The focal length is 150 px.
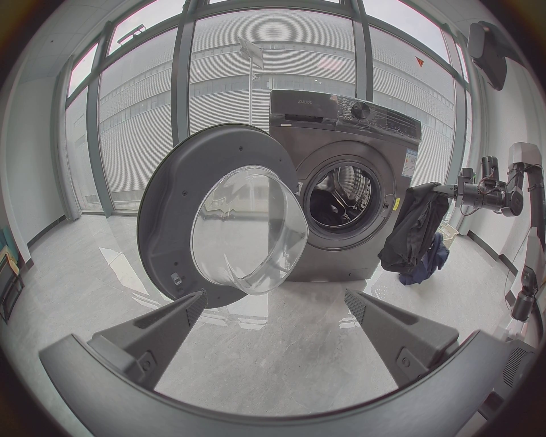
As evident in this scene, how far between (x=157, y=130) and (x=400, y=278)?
221.4 centimetres

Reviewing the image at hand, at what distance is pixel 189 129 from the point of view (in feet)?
3.54

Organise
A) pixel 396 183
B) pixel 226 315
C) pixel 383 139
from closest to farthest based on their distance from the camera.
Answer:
pixel 383 139 → pixel 396 183 → pixel 226 315

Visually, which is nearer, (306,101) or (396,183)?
(306,101)

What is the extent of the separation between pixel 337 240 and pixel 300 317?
38.4cm

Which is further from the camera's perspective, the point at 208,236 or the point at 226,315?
the point at 226,315

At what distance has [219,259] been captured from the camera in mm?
288

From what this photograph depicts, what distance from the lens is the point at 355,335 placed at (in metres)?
0.48

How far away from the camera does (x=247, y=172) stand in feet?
0.95

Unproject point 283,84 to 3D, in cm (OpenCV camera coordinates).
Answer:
(7.9, -104.9, 91.5)

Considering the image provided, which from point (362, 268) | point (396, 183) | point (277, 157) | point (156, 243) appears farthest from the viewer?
point (362, 268)

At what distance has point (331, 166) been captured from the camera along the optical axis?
47.5 centimetres

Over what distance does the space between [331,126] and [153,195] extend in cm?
50.1

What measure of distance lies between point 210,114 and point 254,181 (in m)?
1.17

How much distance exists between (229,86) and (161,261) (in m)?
1.37

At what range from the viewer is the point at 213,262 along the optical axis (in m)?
0.28

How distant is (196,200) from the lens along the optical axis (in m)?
0.22

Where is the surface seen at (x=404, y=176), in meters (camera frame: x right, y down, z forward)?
(0.525, -0.164, 0.457)

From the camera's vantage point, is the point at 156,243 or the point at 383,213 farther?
the point at 383,213

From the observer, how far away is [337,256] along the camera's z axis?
648 mm

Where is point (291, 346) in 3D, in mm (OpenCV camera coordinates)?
(73, 503, 464)

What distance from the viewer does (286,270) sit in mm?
381
